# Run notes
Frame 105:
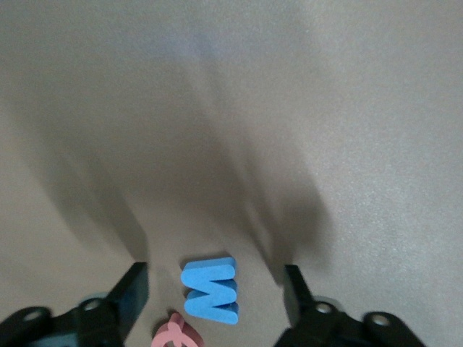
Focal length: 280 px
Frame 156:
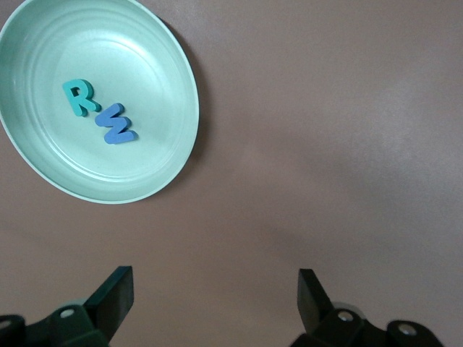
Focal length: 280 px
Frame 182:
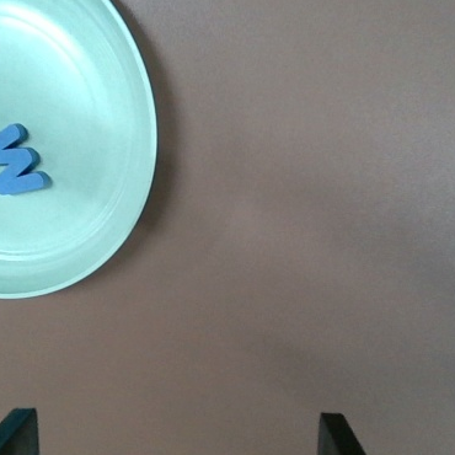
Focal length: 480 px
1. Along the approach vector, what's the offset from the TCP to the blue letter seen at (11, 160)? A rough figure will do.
12 cm.
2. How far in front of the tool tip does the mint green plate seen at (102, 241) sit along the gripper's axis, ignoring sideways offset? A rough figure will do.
12 cm.
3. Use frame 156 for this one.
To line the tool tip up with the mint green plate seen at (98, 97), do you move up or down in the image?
Up.
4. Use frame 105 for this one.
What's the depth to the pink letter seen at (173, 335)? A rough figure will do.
17 cm.
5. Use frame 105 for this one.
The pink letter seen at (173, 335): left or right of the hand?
Left.
